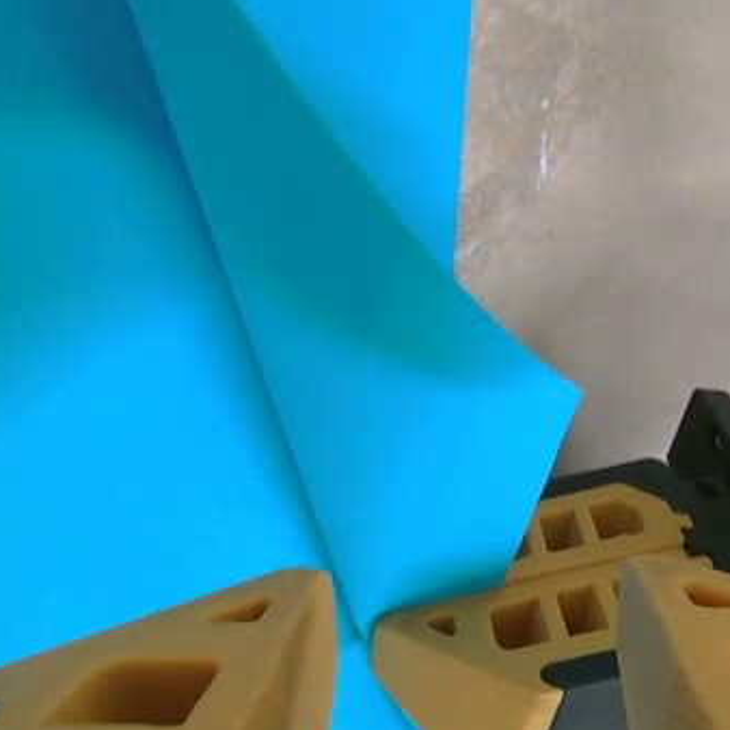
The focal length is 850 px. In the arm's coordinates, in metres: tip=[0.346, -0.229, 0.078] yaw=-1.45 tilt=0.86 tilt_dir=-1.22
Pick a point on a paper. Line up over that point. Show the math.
Paper: pixel (180, 353)
Spot straight below the gripper: (190, 436)
Error right in the image ≈ -0.001 m
Error up in the image ≈ 0.013 m
Image right, in the arm's axes = (cos(yaw), sin(yaw)) = (cos(-1.45), sin(-1.45)) = (0.121, -0.993)
Image up, in the arm's axes = (-sin(yaw), cos(yaw)) = (0.993, 0.121)
Move = error right × image right + error up × image up = -0.001 × (0.121, -0.993) + 0.013 × (0.993, 0.121) = (0.013, 0.003) m
Goal = tip + move = (0.346, -0.229) + (0.013, 0.003) = (0.359, -0.226) m
Length of the move = √(0.013² + 0.003²) = 0.013 m
Lined up to begin with (within 0.02 m)? 0.013 < 0.02, so yes
